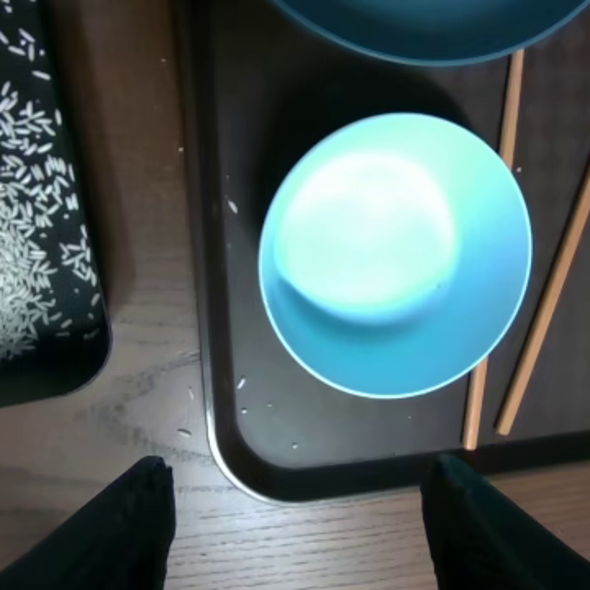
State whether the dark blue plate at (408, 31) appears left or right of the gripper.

The lateral correction needed for the dark blue plate is to the right.

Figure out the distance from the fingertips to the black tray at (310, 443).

Distance from the claw tips to the black tray at (310, 443) is estimated at 19.3 cm.

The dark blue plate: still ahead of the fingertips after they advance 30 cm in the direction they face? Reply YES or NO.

NO.

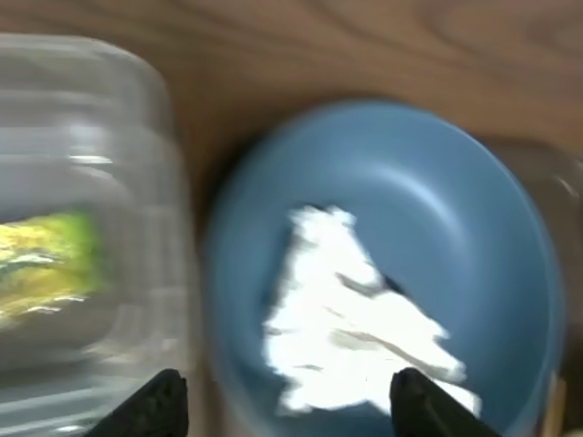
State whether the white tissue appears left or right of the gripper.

The lateral correction needed for the white tissue is to the right.

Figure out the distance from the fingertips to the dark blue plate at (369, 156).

Distance from the claw tips to the dark blue plate is estimated at 19.4 cm.

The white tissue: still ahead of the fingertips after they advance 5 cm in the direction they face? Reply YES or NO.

YES.

